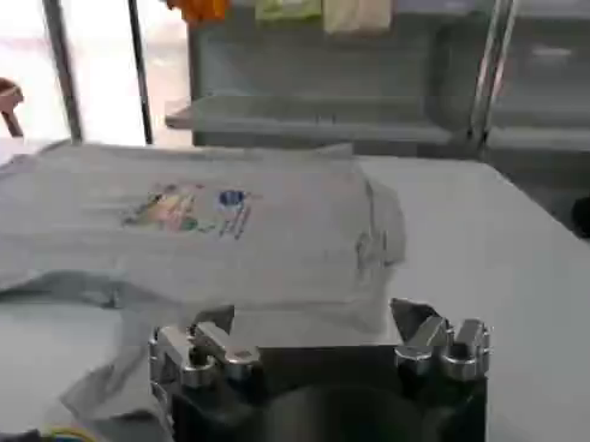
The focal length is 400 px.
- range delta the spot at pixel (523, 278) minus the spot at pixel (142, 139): -156.3cm
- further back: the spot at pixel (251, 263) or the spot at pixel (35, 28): the spot at pixel (35, 28)
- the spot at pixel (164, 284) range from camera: 35.2cm
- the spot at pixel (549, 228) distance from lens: 48.0cm
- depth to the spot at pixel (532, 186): 160.7cm
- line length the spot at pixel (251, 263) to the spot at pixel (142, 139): 175.4cm
